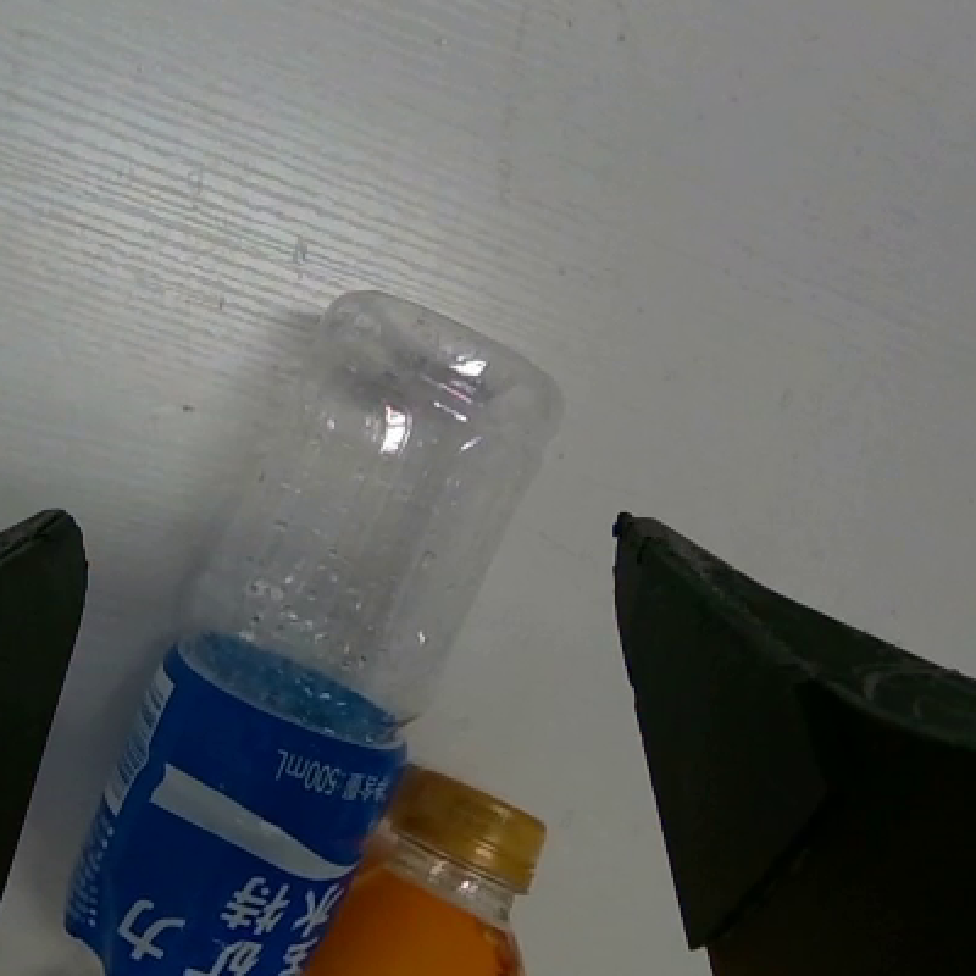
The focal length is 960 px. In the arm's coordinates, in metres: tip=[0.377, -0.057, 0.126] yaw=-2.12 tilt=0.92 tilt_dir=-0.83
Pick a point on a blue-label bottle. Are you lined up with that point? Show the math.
Blue-label bottle: at (352, 591)
Where the gripper would land if lowered vertically: (218, 484)
Gap right in the picture ≈ 0.038 m
Gap up in the picture ≈ -0.031 m
Picture right, in the arm's axes = (cos(yaw), sin(yaw)) = (cos(-2.12), sin(-2.12)) = (-0.522, -0.853)
Picture up, in the arm's axes = (-sin(yaw), cos(yaw)) = (0.853, -0.522)
Move = gap right × picture right + gap up × picture up = 0.038 × (-0.522, -0.853) + (-0.031) × (0.853, -0.522) = (-0.046, -0.016) m
New position = tip + move = (0.377, -0.057) + (-0.046, -0.016) = (0.331, -0.073) m
Length of the move = √((-0.046)² + (-0.016)²) = 0.049 m
Lined up (within 0.02 m)? 0.049 ≥ 0.02, so no
